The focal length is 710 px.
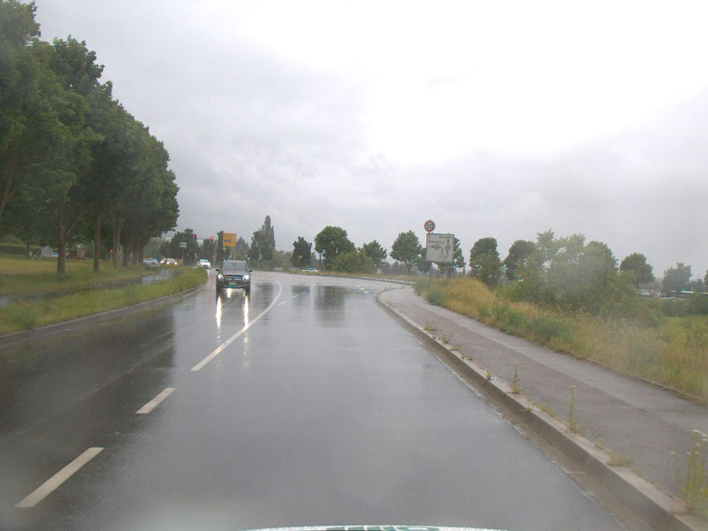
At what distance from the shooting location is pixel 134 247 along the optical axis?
7510 cm

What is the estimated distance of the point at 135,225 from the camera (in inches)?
2576

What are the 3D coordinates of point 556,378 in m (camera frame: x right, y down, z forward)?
(2.63, 1.40, 9.33)

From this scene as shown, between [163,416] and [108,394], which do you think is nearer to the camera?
[163,416]

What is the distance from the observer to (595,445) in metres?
5.81

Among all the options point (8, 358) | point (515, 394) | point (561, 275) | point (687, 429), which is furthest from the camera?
point (561, 275)

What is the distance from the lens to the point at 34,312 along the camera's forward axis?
649 inches

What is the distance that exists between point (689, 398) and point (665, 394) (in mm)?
245

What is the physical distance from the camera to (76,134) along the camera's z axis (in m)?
30.3

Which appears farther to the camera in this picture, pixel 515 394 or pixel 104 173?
pixel 104 173

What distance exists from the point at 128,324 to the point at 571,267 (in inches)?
631

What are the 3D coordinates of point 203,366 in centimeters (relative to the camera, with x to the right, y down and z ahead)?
(-230, 147, 1089)

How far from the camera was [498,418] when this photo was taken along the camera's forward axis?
24.5 feet

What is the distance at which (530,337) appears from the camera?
1444 cm

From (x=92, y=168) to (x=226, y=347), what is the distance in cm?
2442

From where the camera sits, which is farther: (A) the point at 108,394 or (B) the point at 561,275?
(B) the point at 561,275

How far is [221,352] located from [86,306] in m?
8.52

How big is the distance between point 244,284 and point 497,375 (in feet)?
99.3

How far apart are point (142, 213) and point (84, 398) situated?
5235 centimetres

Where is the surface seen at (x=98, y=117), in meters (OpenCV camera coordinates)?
(-12.71, -7.00, 35.28)

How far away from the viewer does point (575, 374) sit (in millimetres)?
9807

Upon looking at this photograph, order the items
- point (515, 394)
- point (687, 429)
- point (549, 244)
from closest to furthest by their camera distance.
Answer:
point (687, 429) < point (515, 394) < point (549, 244)

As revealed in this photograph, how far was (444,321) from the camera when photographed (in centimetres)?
1919
